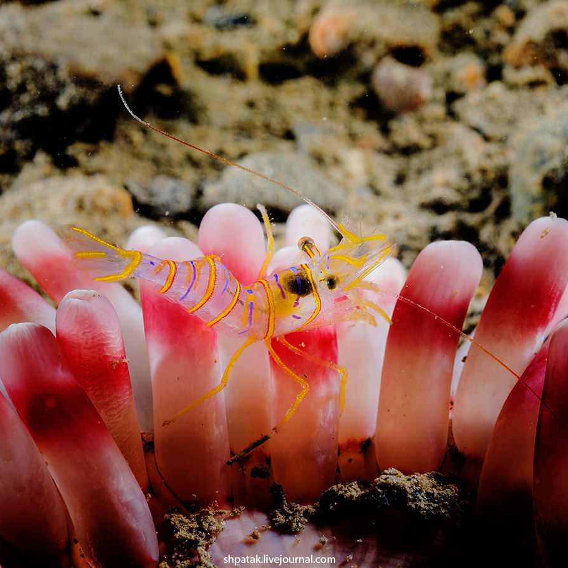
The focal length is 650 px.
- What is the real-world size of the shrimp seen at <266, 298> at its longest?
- 45 millimetres
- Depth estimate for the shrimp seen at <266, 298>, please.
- 58 millimetres
